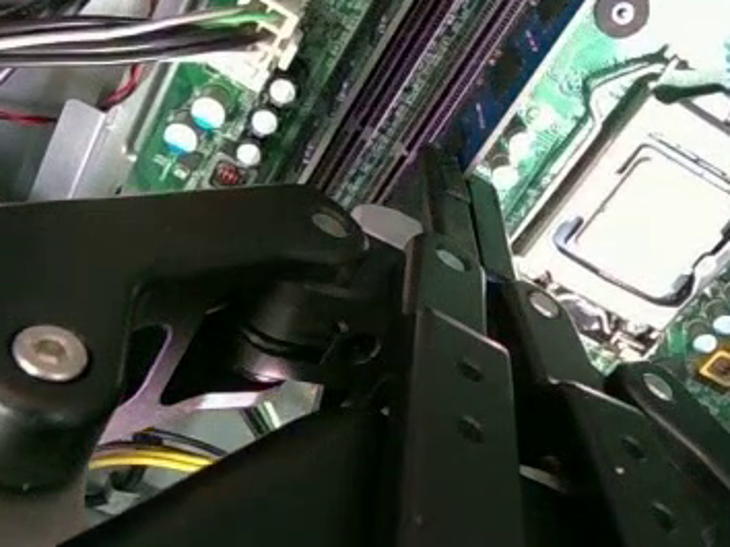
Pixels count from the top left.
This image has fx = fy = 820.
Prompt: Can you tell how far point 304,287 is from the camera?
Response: 110 millimetres

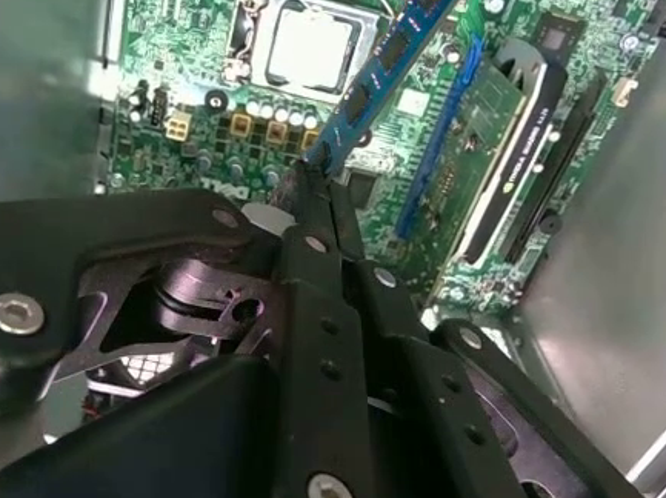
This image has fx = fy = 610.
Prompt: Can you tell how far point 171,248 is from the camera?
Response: 100 millimetres

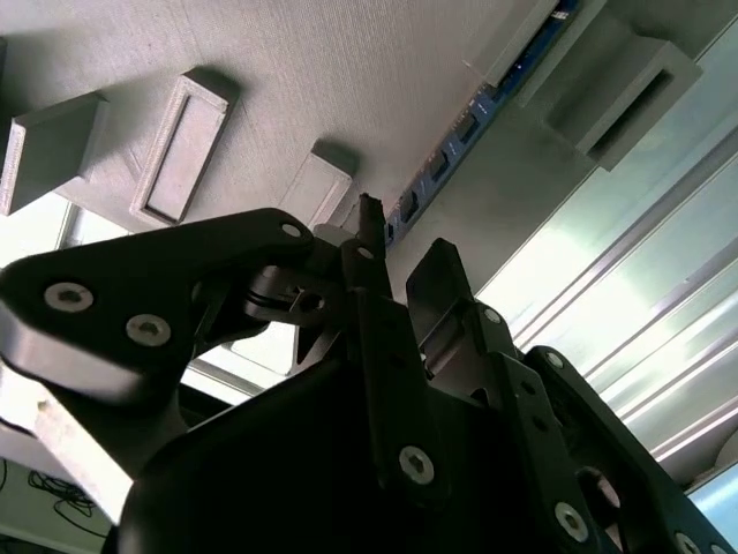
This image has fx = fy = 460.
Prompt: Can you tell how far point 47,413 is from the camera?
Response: 63 millimetres

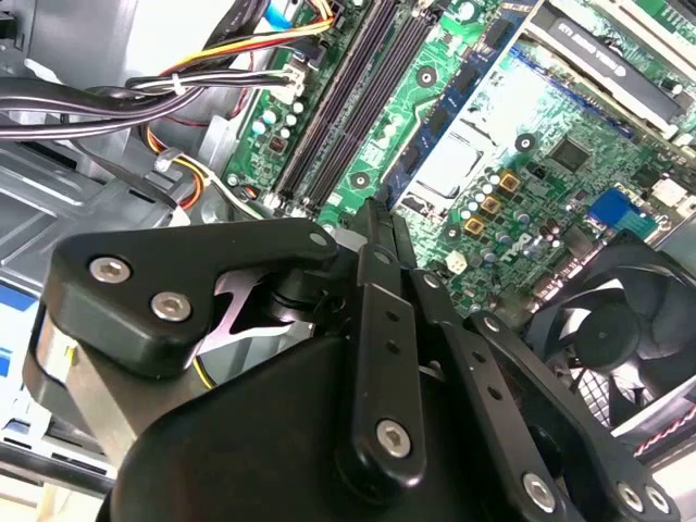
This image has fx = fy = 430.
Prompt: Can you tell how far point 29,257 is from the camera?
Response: 171 millimetres

